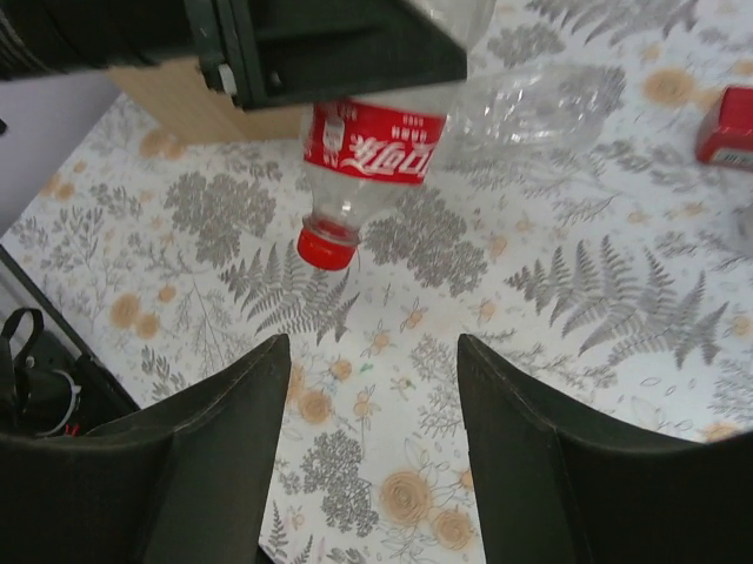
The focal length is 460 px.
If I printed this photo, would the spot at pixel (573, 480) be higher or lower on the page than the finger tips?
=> The spot at pixel (573, 480) is lower in the photo.
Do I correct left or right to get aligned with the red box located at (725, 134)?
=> Should be right.
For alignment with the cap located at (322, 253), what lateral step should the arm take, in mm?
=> For the cap located at (322, 253): 26 mm left.
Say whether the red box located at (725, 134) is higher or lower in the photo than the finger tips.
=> The red box located at (725, 134) is higher in the photo.
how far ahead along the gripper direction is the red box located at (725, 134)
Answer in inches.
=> Approximately 8.5 in.
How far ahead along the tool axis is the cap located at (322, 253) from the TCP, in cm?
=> The cap located at (322, 253): 7.9 cm.
